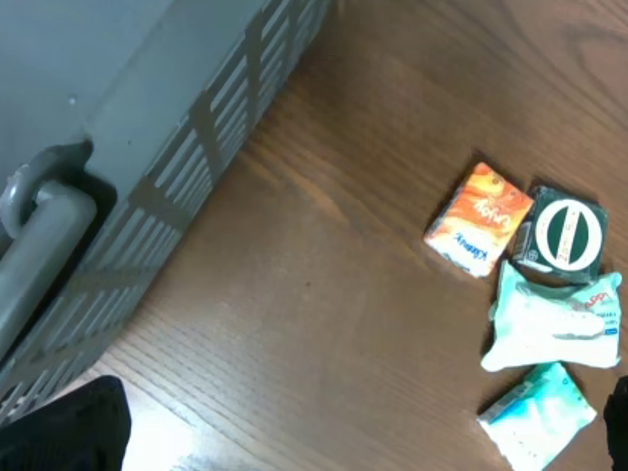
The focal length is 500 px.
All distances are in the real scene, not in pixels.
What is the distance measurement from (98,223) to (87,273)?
72mm

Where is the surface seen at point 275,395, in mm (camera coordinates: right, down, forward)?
(-27, 116, 365)

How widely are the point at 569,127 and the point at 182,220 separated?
327 millimetres

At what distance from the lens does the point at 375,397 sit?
1.212ft

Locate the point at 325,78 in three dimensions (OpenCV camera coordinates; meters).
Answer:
(0.010, -0.126, 0.396)

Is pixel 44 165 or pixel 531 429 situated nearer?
pixel 44 165

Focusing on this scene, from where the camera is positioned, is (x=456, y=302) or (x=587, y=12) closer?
(x=456, y=302)

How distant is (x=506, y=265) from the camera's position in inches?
14.20

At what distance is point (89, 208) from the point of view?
103 millimetres

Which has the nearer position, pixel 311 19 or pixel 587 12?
pixel 311 19

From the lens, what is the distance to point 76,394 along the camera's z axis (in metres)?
0.09

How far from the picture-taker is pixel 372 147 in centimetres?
39.2

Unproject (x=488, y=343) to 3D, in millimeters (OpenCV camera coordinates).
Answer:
(138, 86, 380)

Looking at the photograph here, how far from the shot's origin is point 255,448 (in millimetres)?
360

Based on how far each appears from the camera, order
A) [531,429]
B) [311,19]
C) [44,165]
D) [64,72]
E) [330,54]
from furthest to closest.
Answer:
[330,54] → [64,72] → [531,429] → [311,19] → [44,165]

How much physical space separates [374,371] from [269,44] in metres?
0.25

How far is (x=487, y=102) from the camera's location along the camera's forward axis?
403mm

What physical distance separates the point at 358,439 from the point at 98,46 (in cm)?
34.3

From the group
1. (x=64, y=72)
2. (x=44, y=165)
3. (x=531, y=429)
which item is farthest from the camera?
(x=64, y=72)

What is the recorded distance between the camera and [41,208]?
10.1cm

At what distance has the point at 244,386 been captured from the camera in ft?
1.20

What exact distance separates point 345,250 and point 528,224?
0.470ft

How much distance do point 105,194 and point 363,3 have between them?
35.9 centimetres
